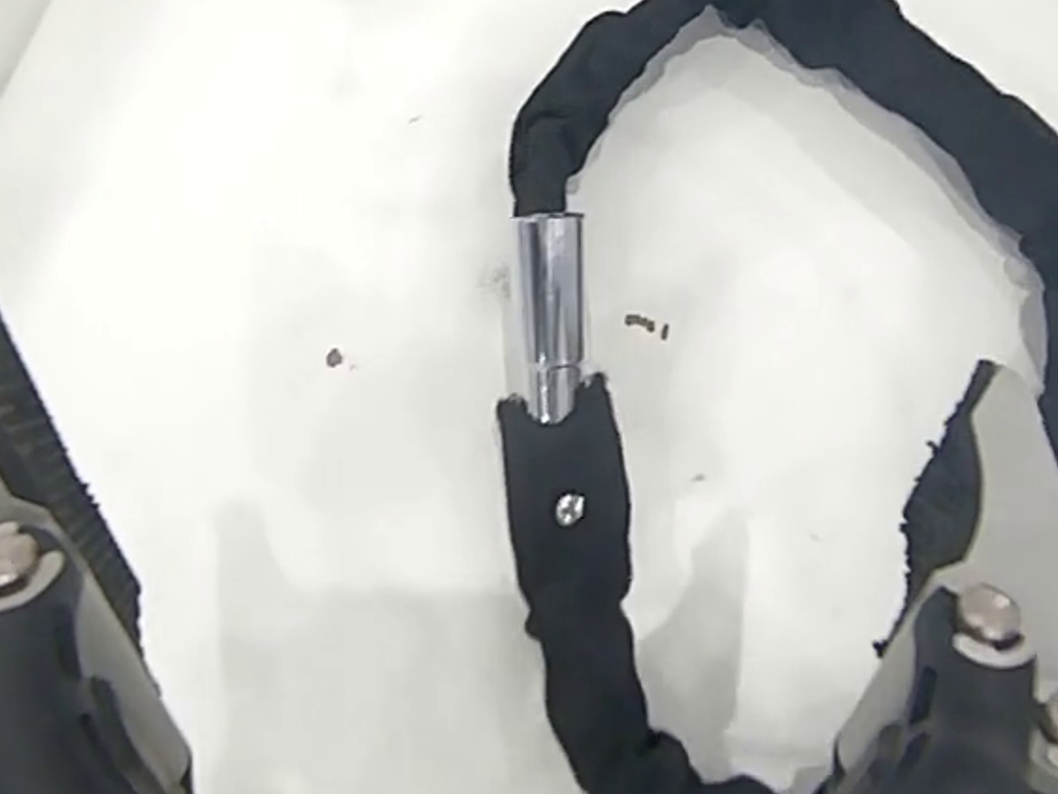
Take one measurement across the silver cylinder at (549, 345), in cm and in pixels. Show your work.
Real span: about 4.7 cm
Edge pixels: (545, 214), (552, 421)
Span in pixels = sqrt((552 - 545)^2 + (421 - 214)^2) = 207 px
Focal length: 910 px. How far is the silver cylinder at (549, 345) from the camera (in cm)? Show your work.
Distance from the camera = focal length * real span / span in pixels = 910 * 4.7 / 207 = 20.7 cm
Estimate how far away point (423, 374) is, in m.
0.237
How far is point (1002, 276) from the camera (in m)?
0.244
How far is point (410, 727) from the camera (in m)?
0.206
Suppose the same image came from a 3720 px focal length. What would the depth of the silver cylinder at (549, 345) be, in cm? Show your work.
Distance from the camera = focal length * real span / span in pixels = 3720 * 4.7 / 207 = 84.5 cm
